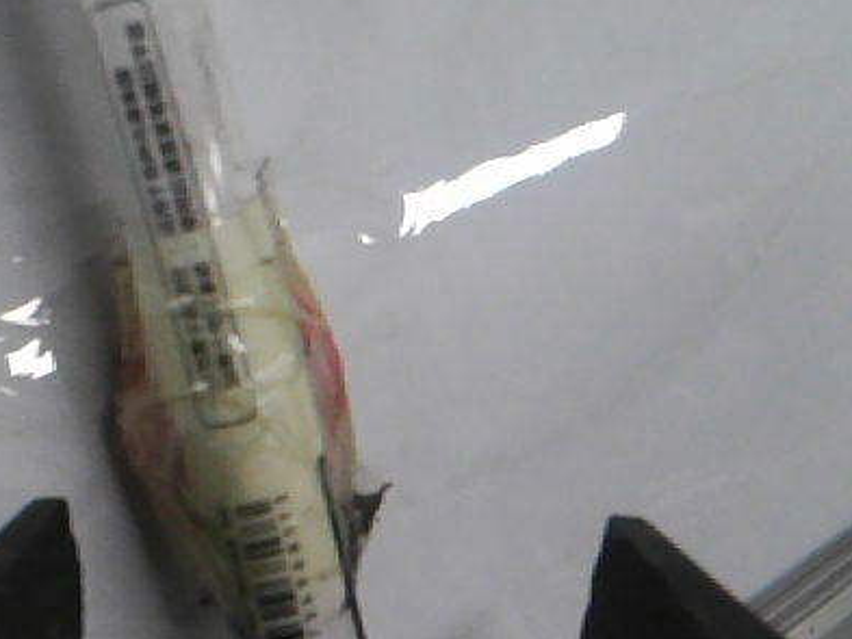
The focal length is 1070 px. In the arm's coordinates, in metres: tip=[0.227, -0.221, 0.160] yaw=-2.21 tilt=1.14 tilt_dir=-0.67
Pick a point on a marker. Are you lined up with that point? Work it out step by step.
Marker: at (235, 432)
Going straight down, the gripper lands at: (331, 590)
Gap right in the picture ~ -0.012 m
Gap up in the picture ~ 0.007 m
Picture right, in the arm's axes = (cos(yaw), sin(yaw)) = (cos(-2.21), sin(-2.21)) = (-0.597, -0.803)
Picture up, in the arm's axes = (-sin(yaw), cos(yaw)) = (0.803, -0.597)
Move = gap right * picture right + gap up * picture up = -0.012 * (-0.597, -0.803) + 0.007 * (0.803, -0.597) = (0.013, 0.005) m
New position = tip + move = (0.227, -0.221) + (0.013, 0.005) = (0.240, -0.216) m
Length of the move = sqrt(0.013**2 + 0.005**2) = 0.014 m
Lined up (within 0.02 m)? 0.014 < 0.02, so yes
